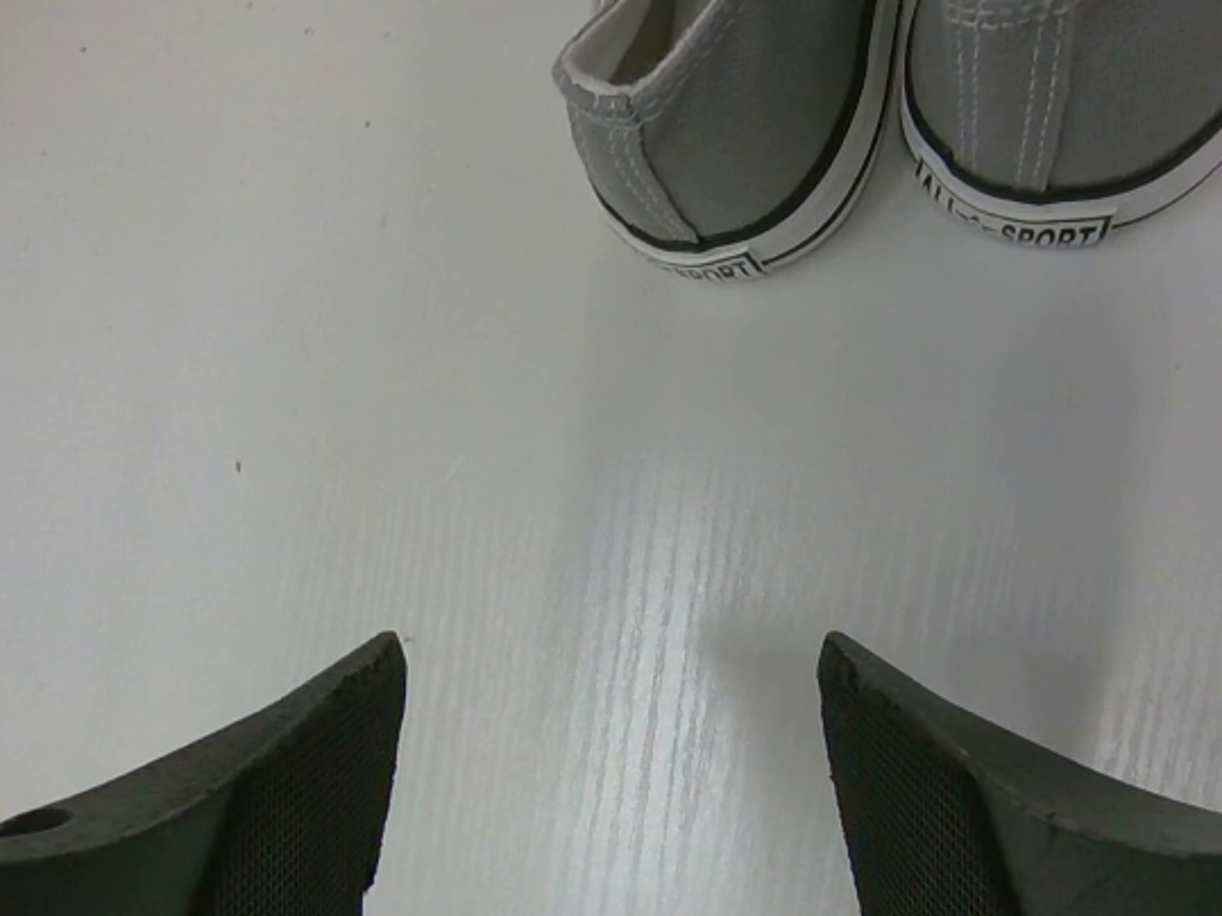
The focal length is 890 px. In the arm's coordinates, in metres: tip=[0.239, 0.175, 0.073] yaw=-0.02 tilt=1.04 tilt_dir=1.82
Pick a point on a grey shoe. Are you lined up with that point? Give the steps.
Grey shoe: at (726, 105)
Spot straight below the gripper: (719, 649)
Offset right in the image ~ 0.023 m
Offset up in the image ~ 0.093 m
Image right, in the arm's axes = (cos(yaw), sin(yaw)) = (cos(-0.02), sin(-0.02)) = (1.000, -0.020)
Image up, in the arm's axes = (-sin(yaw), cos(yaw)) = (0.020, 1.000)
Move = offset right * image right + offset up * image up = 0.023 * (1.000, -0.020) + 0.093 * (0.020, 1.000) = (0.025, 0.093) m
Target = tip + move = (0.239, 0.175) + (0.025, 0.093) = (0.264, 0.268) m
Distance to move = sqrt(0.025**2 + 0.093**2) = 0.096 m
Lined up (within 0.02 m)? 0.096 >= 0.02, so no
